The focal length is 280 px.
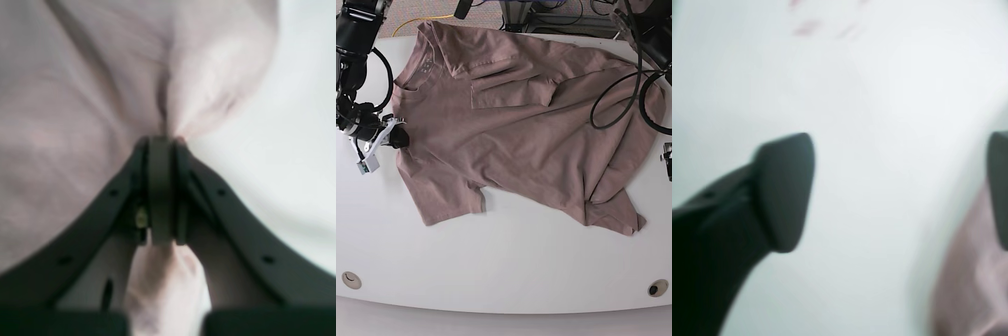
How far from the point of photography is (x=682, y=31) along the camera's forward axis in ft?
1.28

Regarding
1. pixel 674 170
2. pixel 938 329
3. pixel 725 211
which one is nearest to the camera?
pixel 725 211

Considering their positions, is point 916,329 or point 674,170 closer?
point 916,329

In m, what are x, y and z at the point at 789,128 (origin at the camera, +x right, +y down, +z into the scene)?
(-0.051, -0.042, 0.321)

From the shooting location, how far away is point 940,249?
24.5cm

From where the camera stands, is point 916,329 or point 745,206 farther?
point 916,329

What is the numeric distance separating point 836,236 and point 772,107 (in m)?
0.16

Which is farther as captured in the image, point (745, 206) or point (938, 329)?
point (938, 329)

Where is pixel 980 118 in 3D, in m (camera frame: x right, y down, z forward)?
(0.130, -0.047, 0.239)

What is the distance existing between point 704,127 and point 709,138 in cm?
1.5

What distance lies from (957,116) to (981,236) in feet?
0.37

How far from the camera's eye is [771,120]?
1.086ft

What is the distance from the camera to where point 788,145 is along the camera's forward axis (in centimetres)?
9.6

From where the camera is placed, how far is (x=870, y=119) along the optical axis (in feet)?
0.93

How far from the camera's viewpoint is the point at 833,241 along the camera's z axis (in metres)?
0.29

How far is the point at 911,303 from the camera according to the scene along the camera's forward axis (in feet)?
0.82

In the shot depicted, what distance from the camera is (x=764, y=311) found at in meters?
0.31

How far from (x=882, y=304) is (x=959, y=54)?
0.823 feet

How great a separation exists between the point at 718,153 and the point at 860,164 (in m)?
0.16

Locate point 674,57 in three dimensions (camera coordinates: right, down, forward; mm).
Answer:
(-192, -133, 389)

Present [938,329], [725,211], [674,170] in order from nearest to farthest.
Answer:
[725,211]
[938,329]
[674,170]

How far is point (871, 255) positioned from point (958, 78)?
0.626 feet

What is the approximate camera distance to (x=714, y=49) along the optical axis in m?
0.37
